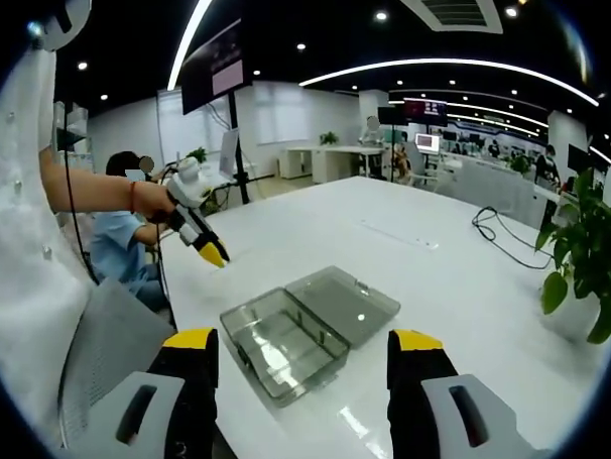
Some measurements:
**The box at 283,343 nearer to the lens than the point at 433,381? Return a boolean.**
false

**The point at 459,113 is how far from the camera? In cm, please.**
461.7 cm

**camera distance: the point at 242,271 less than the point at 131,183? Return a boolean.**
false

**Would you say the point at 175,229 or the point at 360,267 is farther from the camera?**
the point at 360,267

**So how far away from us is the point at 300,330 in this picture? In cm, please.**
30.5 cm

